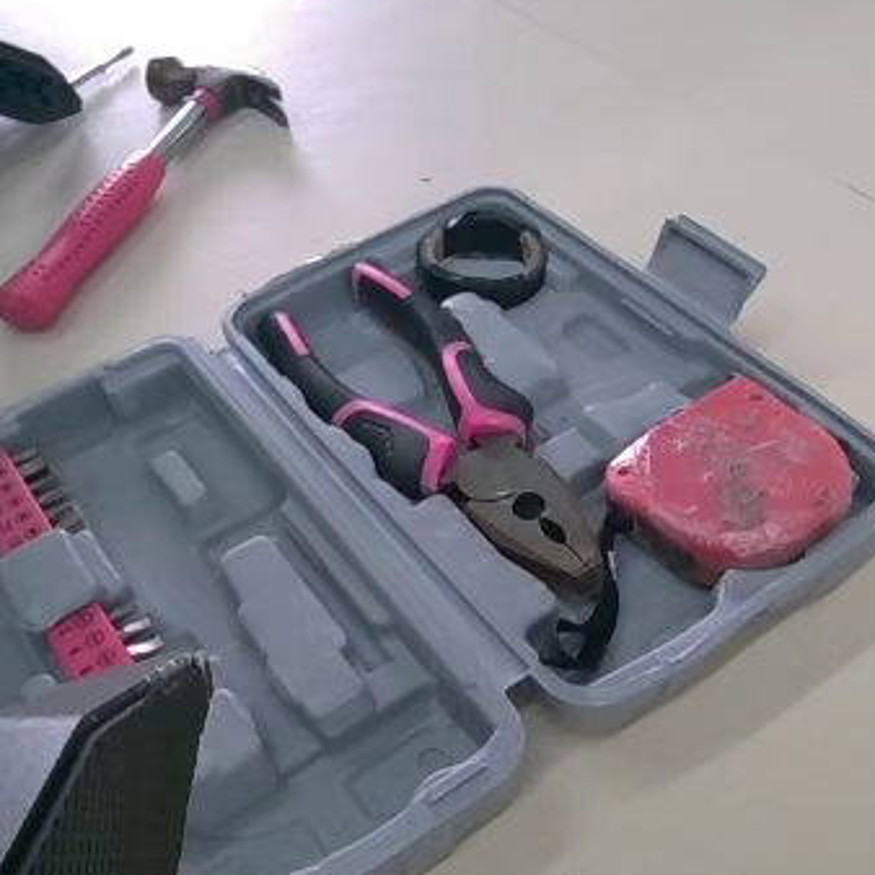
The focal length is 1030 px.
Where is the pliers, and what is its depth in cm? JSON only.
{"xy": [516, 498], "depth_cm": 28.1}
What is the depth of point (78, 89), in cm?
50.4
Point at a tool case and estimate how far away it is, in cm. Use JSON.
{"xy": [366, 627], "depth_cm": 26.4}
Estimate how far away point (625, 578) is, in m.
0.272
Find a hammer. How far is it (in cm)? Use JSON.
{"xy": [37, 291], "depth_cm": 37.5}
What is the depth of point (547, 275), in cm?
35.3
